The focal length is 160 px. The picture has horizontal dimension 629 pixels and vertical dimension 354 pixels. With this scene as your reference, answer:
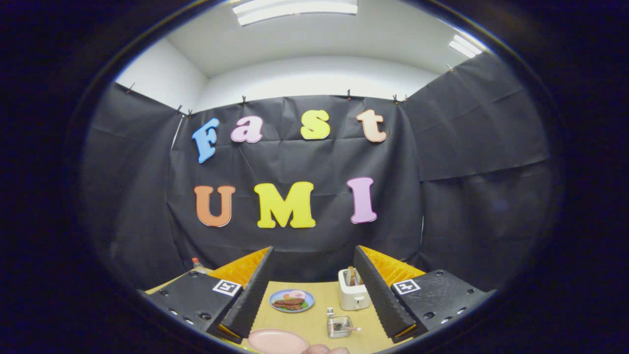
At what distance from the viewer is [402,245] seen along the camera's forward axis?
2.780 feet

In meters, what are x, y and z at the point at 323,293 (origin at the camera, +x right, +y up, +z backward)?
(0.022, -0.656, -0.594)

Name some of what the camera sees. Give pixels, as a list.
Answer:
- white toaster (354,297)
- table (314,314)
- pink plate (278,341)
- wire cutlery holder (339,327)

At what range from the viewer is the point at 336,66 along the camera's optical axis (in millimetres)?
1110

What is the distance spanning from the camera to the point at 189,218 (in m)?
0.809

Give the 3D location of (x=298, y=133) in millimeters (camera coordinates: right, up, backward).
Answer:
(-131, 343, -984)

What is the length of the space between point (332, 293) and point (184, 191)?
47.31 inches

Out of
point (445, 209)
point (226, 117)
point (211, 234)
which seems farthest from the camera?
point (226, 117)

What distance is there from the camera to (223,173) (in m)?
0.903

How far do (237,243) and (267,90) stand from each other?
4.336 feet

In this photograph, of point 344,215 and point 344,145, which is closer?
point 344,215

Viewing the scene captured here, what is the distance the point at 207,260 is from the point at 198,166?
0.781 m

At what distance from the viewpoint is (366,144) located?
3.241 ft

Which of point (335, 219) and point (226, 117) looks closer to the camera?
point (335, 219)

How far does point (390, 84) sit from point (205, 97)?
180.1cm

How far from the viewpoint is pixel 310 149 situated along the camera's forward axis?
0.961 metres

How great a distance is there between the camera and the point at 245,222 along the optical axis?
85.4cm

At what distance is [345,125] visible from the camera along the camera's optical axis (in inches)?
39.52
